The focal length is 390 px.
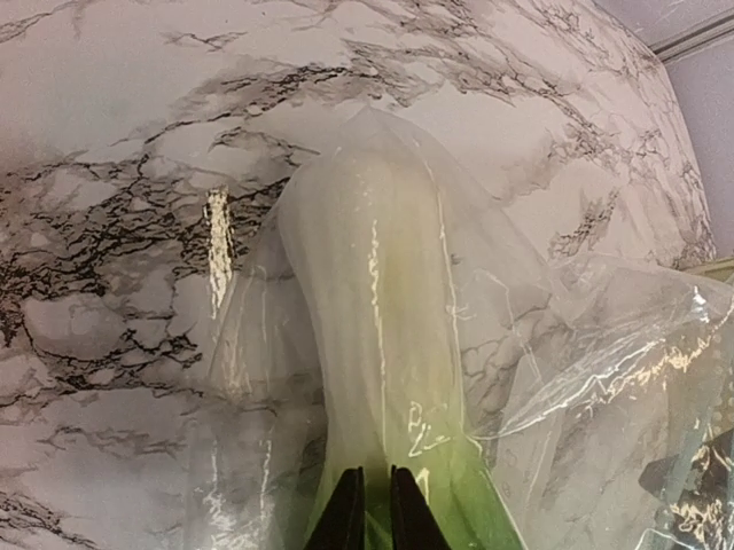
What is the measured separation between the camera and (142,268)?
12.0cm

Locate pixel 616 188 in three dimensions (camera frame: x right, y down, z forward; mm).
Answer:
(202, -79, 273)

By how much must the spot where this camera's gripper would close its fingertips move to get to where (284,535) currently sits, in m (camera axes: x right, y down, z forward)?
(-0.037, 0.048, 0.036)

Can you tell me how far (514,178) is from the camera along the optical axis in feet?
0.688

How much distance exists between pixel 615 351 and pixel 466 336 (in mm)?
145

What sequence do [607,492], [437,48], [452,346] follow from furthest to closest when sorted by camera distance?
[607,492]
[437,48]
[452,346]

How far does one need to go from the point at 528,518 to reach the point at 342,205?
202 millimetres

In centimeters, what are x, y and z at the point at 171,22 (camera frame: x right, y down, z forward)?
(-9.0, -11.6, 12.9)

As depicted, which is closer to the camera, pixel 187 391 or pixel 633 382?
pixel 187 391

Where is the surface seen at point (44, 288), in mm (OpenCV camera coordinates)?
(-115, 2, 101)

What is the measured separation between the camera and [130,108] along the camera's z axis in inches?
4.75

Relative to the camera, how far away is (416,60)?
0.616ft

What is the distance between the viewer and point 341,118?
16.2cm

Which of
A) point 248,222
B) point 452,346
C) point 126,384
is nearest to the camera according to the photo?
point 126,384

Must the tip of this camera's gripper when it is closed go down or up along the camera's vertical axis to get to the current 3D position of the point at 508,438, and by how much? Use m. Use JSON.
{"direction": "down", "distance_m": 0.029}

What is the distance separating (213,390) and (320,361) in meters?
0.041

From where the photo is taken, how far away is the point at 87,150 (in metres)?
0.112

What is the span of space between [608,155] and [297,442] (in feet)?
1.035

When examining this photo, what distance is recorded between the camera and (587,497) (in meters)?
0.217

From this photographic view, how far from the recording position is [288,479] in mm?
134

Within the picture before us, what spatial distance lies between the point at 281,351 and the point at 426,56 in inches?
6.81

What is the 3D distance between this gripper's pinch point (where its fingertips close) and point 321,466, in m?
0.056

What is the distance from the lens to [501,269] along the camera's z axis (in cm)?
19.2

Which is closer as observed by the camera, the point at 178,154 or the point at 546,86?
the point at 178,154

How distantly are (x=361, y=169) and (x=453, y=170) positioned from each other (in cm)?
5.8

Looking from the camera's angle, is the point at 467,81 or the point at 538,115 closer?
the point at 467,81

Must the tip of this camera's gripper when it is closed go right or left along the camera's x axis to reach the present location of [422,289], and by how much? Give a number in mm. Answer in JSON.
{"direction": "right", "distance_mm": 19}
